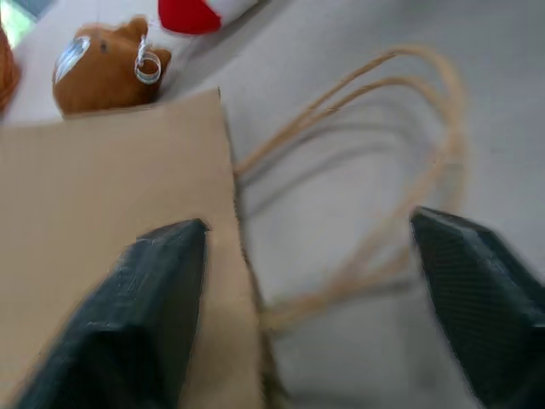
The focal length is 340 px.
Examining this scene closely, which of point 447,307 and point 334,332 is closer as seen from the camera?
point 447,307

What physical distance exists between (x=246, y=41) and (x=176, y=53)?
0.072 m

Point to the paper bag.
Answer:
(111, 221)

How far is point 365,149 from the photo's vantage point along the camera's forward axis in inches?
5.41

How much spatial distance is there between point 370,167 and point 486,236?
6.6 cm

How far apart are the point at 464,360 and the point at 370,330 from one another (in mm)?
34

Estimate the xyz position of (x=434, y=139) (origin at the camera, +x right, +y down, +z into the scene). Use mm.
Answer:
(59, -24, 123)

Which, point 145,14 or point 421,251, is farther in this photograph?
point 145,14

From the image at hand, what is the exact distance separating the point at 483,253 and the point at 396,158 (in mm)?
66

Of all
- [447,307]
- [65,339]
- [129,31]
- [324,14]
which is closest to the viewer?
[65,339]

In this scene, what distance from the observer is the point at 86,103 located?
0.238 meters

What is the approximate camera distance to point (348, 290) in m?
0.114

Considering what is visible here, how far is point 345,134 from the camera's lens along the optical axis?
0.476 feet

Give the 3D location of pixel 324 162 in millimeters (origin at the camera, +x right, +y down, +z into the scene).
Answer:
(22, -18, 145)

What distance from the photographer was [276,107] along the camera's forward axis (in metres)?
0.176

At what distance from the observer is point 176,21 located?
23.0cm

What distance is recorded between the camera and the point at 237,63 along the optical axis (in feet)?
0.707

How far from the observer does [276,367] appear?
4.50 inches
